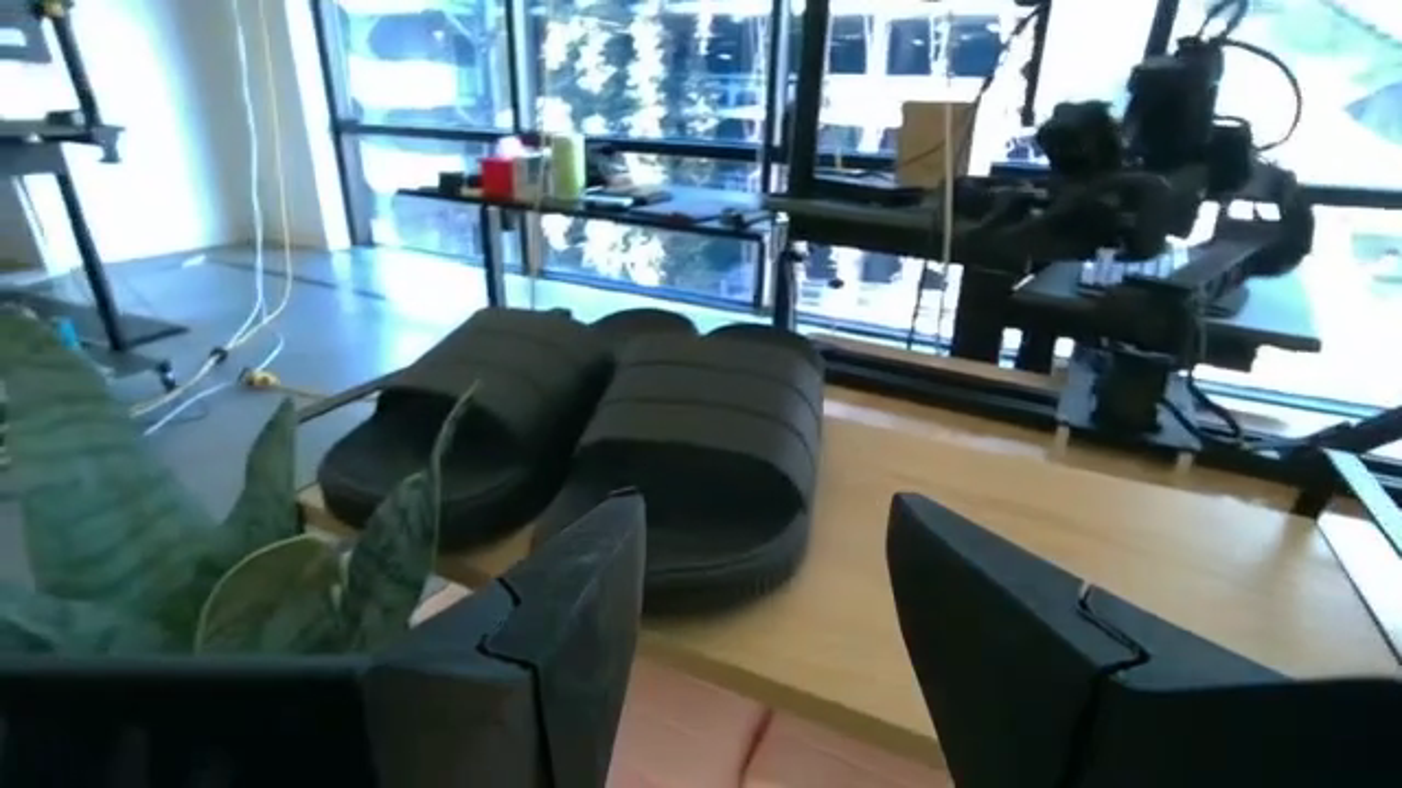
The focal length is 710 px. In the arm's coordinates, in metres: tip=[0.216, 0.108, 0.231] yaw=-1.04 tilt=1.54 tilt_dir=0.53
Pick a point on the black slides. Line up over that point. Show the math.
Black slides: pixel (592, 438)
Where the gripper would land: below the image
Error right in the image ≈ -0.051 m
Error up in the image ≈ 0.152 m
Image right, in the arm's axes = (cos(yaw), sin(yaw)) = (cos(-1.04), sin(-1.04)) = (0.506, -0.862)
Image up, in the arm's axes = (-sin(yaw), cos(yaw)) = (0.862, 0.506)
Move = error right · image right + error up · image up = -0.051 · (0.506, -0.862) + 0.152 · (0.862, 0.506) = (0.105, 0.121) m
Target = tip + move = (0.216, 0.108) + (0.105, 0.121) = (0.321, 0.229) m
Distance to move = √(0.105² + 0.121²) = 0.160 m
Lined up already (within 0.02 m)? 0.160 ≥ 0.02, so no
